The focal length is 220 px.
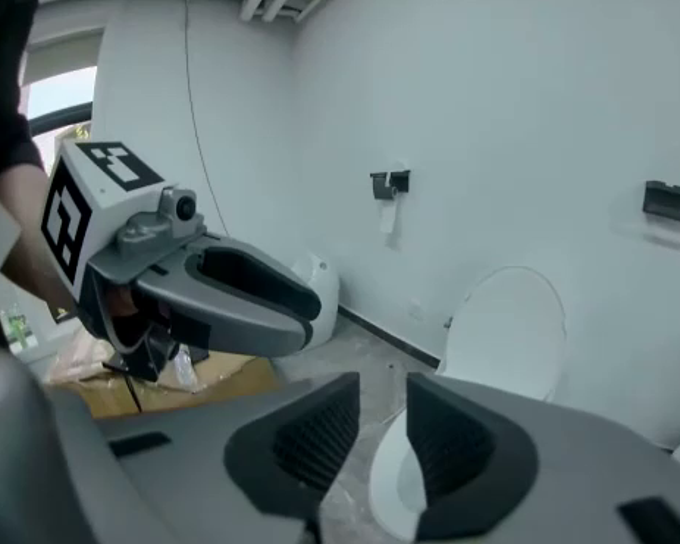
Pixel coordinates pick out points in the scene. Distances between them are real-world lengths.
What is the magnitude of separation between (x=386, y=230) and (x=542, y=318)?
843 mm

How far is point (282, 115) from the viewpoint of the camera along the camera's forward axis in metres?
1.591

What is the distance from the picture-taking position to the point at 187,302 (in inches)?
4.06

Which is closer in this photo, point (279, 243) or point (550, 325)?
point (550, 325)

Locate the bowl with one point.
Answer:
(395, 485)

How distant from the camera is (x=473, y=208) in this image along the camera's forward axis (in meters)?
0.779

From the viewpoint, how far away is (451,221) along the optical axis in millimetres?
877

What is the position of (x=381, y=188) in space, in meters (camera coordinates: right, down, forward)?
(0.197, -0.413, 1.042)

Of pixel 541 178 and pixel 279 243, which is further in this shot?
pixel 279 243

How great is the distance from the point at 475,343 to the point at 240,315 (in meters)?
0.716

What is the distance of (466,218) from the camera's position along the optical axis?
2.687 ft

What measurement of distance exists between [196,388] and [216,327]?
81.3 centimetres

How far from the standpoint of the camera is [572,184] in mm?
457

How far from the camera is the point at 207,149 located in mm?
1397

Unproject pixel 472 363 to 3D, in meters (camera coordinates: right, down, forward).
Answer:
(0.423, 0.309, 0.618)

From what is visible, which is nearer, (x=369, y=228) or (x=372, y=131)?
(x=372, y=131)

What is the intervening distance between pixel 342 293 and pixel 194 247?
1.616 m

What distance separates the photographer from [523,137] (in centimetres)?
53.9
